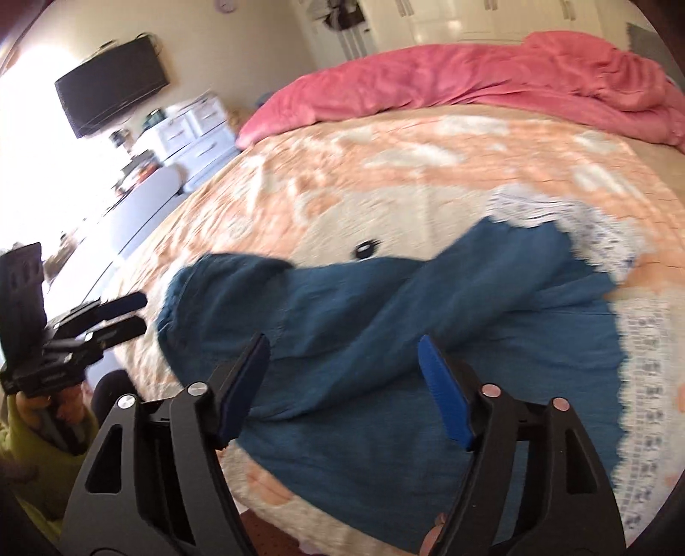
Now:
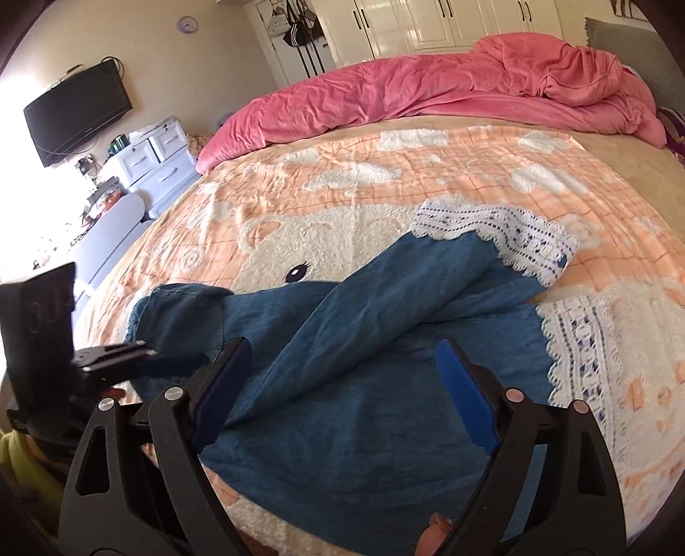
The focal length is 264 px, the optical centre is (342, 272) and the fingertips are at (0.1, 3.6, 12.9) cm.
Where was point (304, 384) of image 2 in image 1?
[388, 372]
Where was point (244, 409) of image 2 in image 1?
[313, 400]
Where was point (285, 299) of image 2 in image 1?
[366, 275]
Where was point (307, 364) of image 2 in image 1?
[393, 349]
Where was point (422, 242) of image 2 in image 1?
[499, 228]
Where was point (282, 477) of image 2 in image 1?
[356, 478]
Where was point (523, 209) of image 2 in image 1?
[591, 206]
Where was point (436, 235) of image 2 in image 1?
[512, 222]
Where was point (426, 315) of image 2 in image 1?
[516, 303]
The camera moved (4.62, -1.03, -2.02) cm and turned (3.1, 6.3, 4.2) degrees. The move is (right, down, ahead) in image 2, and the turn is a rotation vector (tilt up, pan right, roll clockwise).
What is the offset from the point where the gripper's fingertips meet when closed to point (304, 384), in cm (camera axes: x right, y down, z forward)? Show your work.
In image 1: (388, 372)
Lens distortion: too large to triangulate
Estimated depth ≈ 18.1 cm
Right of the camera ≈ -2.8 cm
Down from the camera ≈ 8.3 cm
From the fingertips = (right, down, depth) - fingertips = (-2.8, 8.3, 18.1) - (0.1, 3.6, 12.9) = (-2.9, 4.7, 5.2) cm
Between the fingers? no
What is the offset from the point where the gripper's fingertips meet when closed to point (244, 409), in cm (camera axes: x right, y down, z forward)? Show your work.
In image 1: (313, 400)
Lens distortion: too large to triangulate
Estimated depth ≈ 18.0 cm
Right of the camera ≈ -7.8 cm
Down from the camera ≈ 11.0 cm
From the fingertips = (right, down, depth) - fingertips = (-7.8, 11.0, 18.0) - (0.1, 3.6, 12.9) = (-7.9, 7.4, 5.1) cm
Between the fingers? no
